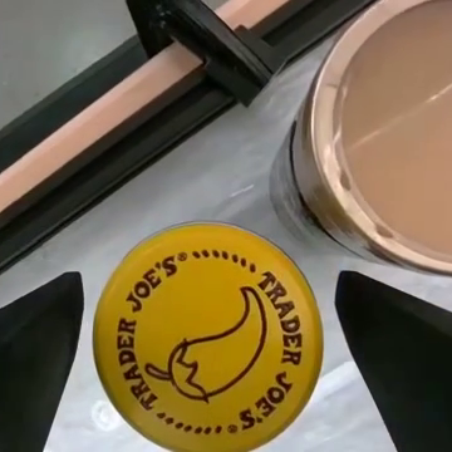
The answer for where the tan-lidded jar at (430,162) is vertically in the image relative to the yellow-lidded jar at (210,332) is up.
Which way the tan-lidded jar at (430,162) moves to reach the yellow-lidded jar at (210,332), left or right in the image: left.
